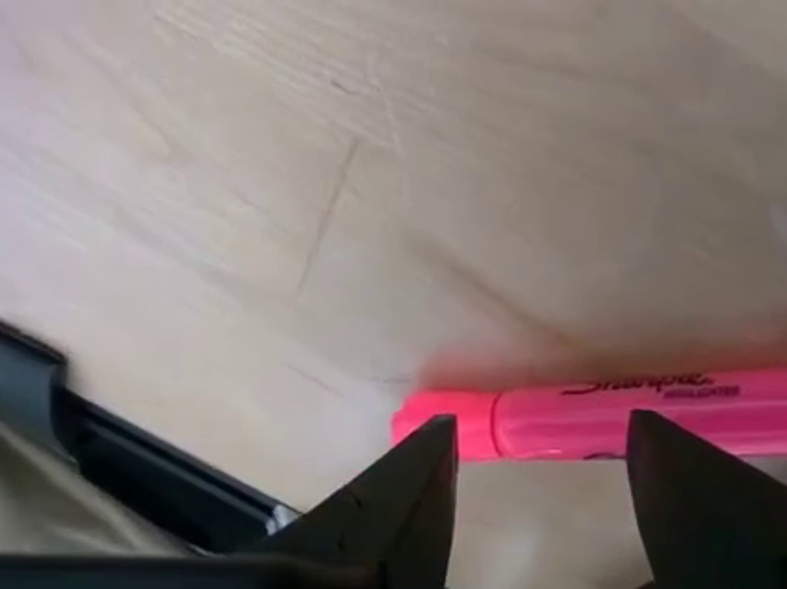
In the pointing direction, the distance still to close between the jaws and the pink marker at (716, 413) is 0.010 metres.
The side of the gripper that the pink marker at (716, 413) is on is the right.
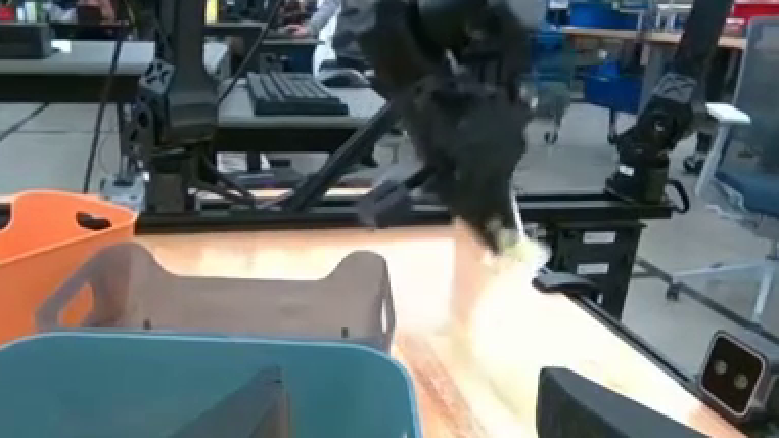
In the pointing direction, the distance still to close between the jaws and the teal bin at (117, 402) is 0.203 metres.
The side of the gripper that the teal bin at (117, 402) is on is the left.
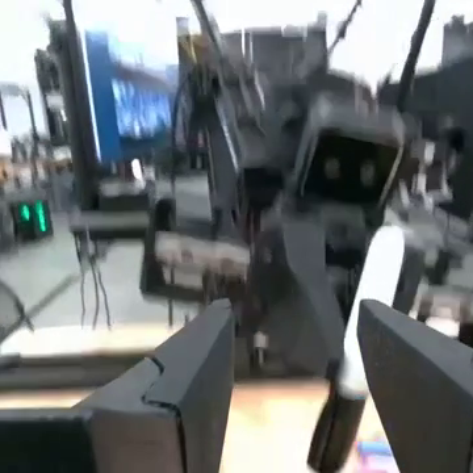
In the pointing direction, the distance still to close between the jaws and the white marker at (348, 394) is 0.012 metres.
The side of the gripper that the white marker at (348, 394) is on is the right.
